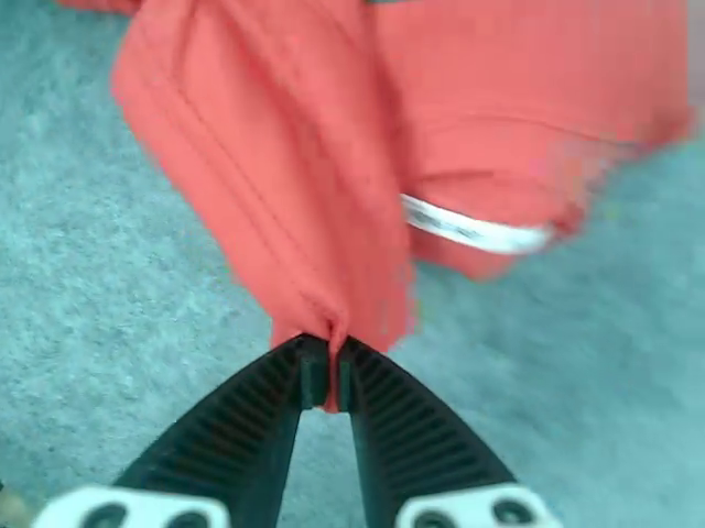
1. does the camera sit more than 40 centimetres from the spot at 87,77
nope
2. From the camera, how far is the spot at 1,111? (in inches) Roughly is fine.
approximately 7 inches
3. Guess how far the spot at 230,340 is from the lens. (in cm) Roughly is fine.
approximately 22 centimetres
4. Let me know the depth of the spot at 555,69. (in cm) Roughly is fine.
approximately 17 centimetres
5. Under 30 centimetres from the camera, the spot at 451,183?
yep
